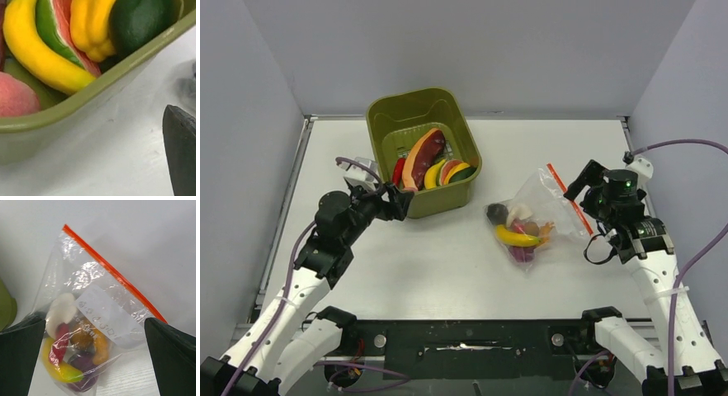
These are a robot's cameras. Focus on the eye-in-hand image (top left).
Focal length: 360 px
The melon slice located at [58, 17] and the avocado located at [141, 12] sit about 10 cm from each other.
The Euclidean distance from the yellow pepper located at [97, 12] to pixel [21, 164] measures 17 cm.
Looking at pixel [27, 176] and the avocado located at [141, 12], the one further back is pixel [27, 176].
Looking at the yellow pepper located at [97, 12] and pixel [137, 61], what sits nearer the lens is pixel [137, 61].
